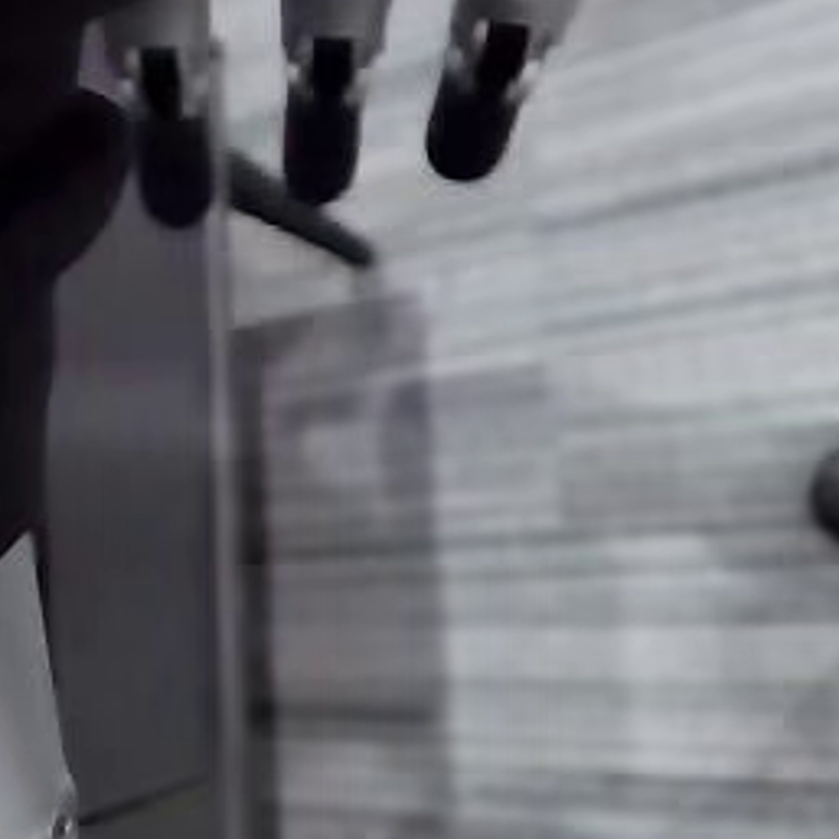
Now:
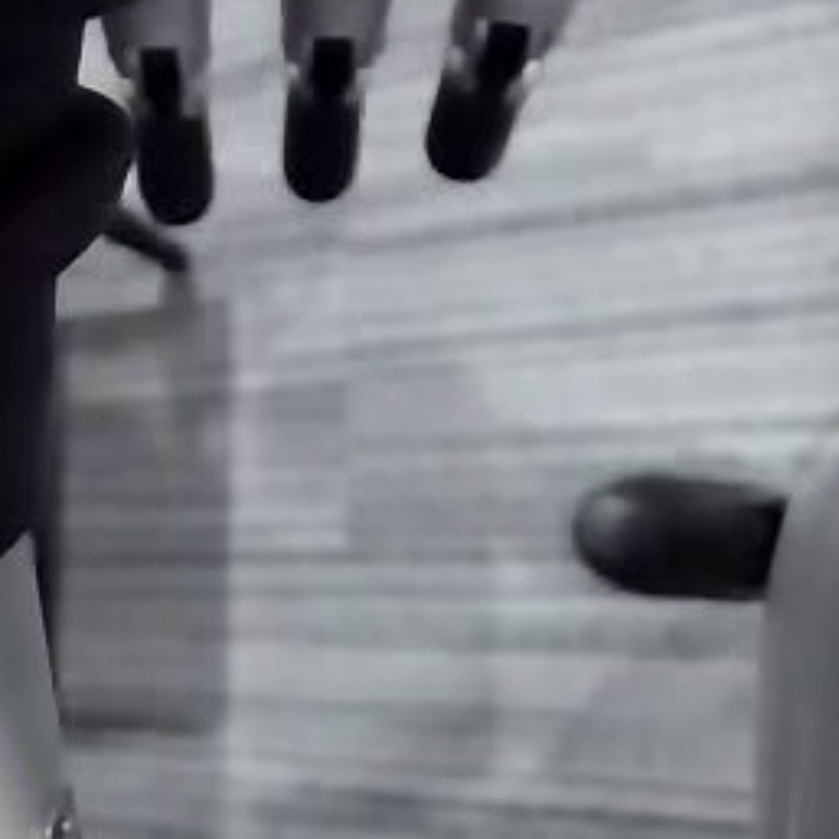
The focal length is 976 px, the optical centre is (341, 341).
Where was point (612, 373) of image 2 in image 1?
out of view
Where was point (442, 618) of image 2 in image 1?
[670, 593]
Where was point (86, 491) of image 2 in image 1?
[288, 487]
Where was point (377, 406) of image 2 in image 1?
[583, 382]
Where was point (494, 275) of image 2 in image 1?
[700, 239]
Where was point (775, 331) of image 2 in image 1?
out of view
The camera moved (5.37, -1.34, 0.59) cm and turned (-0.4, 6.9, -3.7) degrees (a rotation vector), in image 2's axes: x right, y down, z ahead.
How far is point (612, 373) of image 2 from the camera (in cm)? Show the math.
In image 1: out of view, so can't triangulate
Estimated depth ≈ 58.4 cm
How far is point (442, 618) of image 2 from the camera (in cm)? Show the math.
In image 1: (670, 593)
Lens distortion: small
Without the rotation = (670, 593) rotated by (0.4, -6.9, 3.7) degrees = (527, 594)
Shift in x = 527 - 442 = 85 px
Pixels from centre = 527 - 341 = 186 px
Depth = (focal length × move right - pixels from centre × move ahead) / shift = (976 × 5.37 - 186 × 0.59) / 85 = (5241.12 - 109.74) / 85 = 5131.38 / 85 = 60.4 cm
